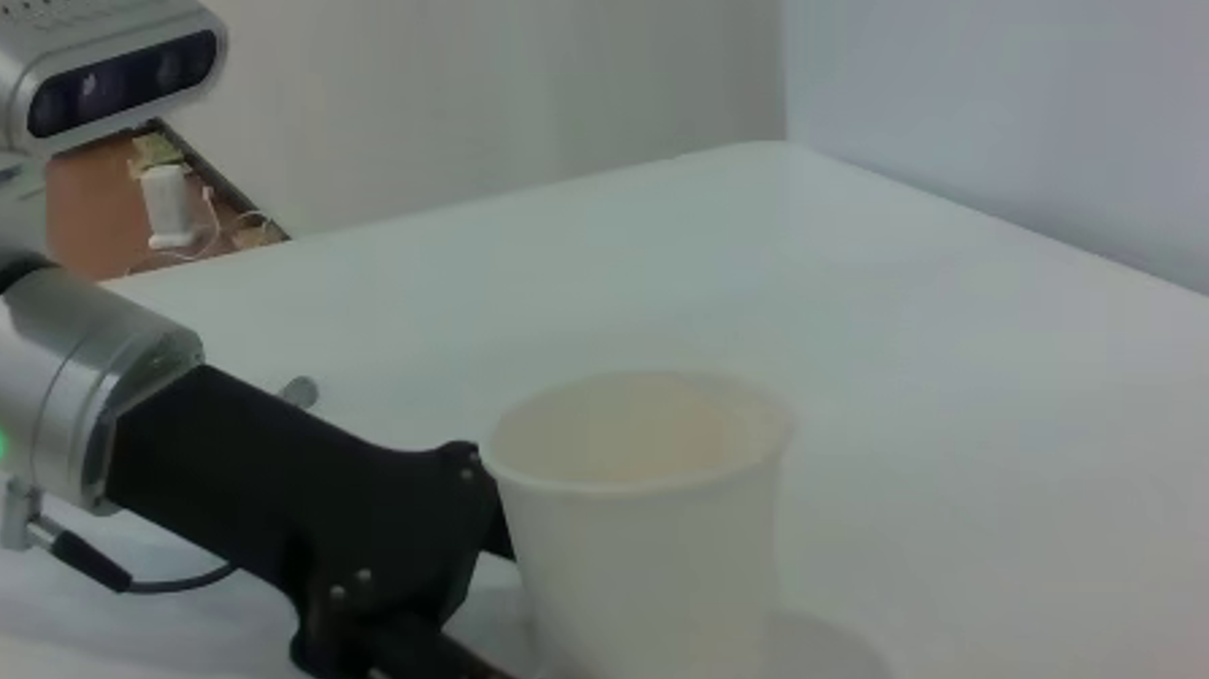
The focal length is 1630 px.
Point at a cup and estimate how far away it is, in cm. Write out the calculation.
Position in the image: (642, 555)
Opposite edges: (520, 570), (774, 570)
Size in pixels = 774 - 520 = 254 px
Real size ≈ 6.0 cm
Distance = focal length · real size / size in pixels = 1630 · 6.0 / 254 = 38.5 cm
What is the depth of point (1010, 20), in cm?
68.1
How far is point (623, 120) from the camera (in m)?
1.406
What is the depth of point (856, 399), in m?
0.572
